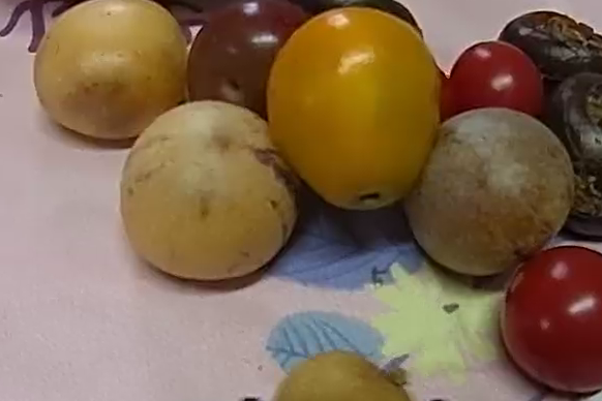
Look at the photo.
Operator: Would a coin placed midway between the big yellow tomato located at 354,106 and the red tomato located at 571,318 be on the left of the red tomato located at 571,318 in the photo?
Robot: Yes
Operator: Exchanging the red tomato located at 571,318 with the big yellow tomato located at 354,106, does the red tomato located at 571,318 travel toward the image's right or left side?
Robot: Left
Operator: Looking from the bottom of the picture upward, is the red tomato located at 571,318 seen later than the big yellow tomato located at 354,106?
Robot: No
